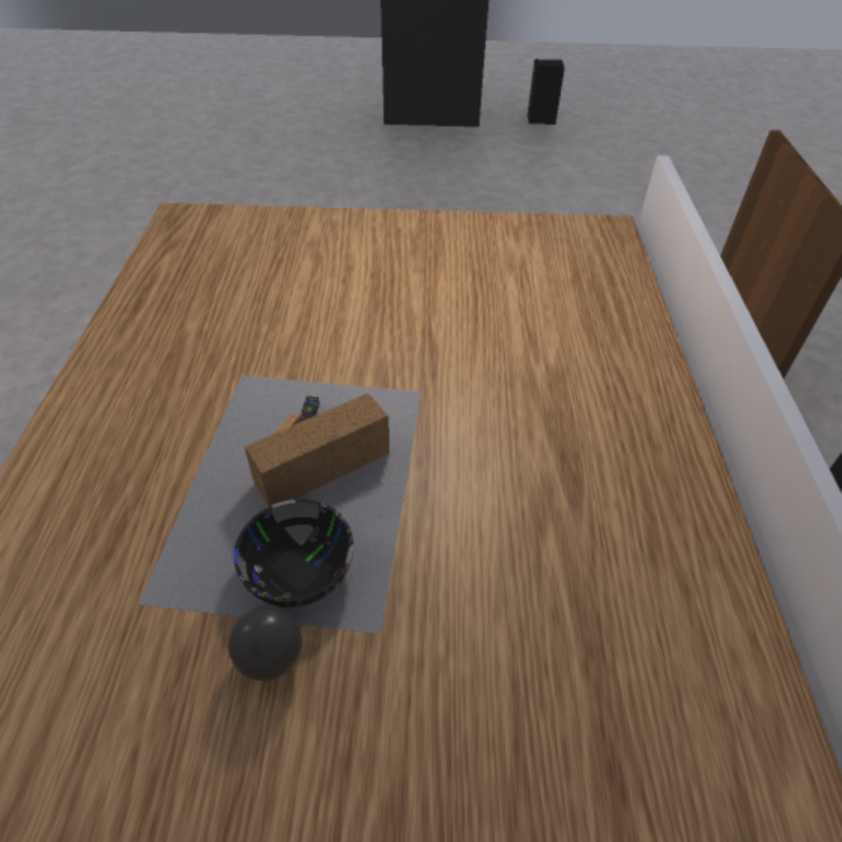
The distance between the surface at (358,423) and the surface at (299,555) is 161 mm.
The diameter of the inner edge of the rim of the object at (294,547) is 113 mm.
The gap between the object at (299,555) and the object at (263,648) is 5 mm.
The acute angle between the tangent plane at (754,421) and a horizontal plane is 90 deg.
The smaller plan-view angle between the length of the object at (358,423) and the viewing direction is 56 deg.
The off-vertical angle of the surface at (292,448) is 89 deg.
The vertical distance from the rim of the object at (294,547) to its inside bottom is 39 mm.
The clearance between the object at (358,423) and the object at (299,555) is 25 mm.
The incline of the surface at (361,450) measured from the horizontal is 90 deg.
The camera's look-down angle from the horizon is 47 deg.
